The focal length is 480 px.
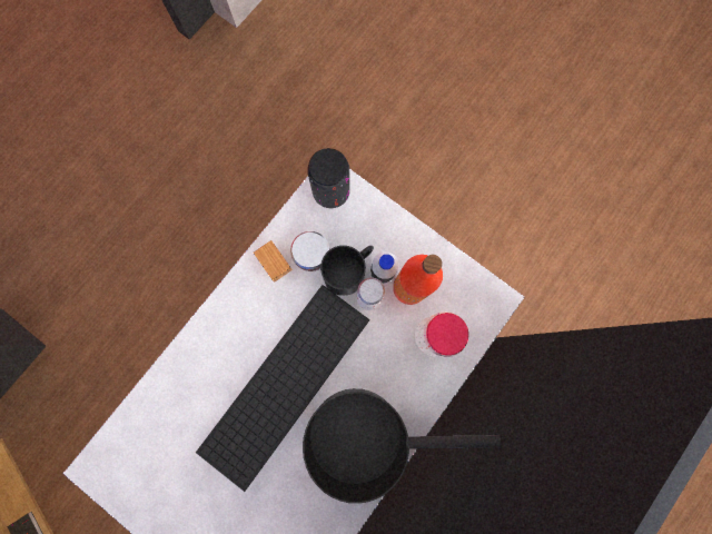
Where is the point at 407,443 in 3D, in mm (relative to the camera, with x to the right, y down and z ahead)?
(97, 330, 905)

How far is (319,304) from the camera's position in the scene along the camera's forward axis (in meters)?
1.046

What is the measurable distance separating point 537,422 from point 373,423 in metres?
0.327

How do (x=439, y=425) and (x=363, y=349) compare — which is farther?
(x=439, y=425)

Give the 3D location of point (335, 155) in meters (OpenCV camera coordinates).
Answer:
(-0.041, -0.223, 0.965)

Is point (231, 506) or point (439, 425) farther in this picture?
point (439, 425)

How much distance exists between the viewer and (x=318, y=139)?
2029mm

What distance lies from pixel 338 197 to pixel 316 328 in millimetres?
285

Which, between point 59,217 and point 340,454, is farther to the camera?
point 59,217

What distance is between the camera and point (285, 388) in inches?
39.96

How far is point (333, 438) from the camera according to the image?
1.011 metres

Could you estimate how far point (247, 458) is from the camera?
99.0 centimetres

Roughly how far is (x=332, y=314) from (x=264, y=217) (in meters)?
1.026

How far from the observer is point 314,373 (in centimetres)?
102.4

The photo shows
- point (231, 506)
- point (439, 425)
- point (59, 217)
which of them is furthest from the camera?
point (59, 217)

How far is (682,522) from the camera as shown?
178.9 cm

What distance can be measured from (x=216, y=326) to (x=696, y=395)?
856 millimetres

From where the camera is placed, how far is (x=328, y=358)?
1027 millimetres

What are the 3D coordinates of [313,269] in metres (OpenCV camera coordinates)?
(-0.093, 0.006, 1.054)

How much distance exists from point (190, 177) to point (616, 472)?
71.67 inches

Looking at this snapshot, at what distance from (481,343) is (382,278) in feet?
0.871

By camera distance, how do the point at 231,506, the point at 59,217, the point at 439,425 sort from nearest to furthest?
the point at 231,506
the point at 439,425
the point at 59,217

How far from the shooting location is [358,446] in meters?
1.009
